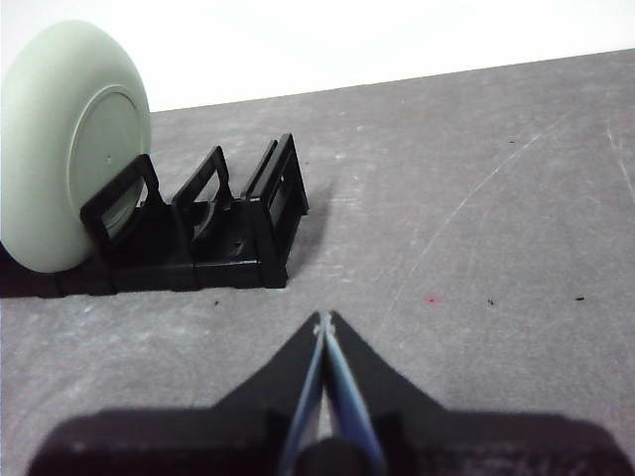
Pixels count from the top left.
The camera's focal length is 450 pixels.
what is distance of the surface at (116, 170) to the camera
about 376 mm
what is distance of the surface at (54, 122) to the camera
about 286 mm
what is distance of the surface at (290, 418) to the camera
about 75 mm
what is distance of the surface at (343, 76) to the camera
about 743 mm
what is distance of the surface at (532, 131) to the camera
about 482 mm
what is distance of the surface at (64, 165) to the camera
about 303 mm
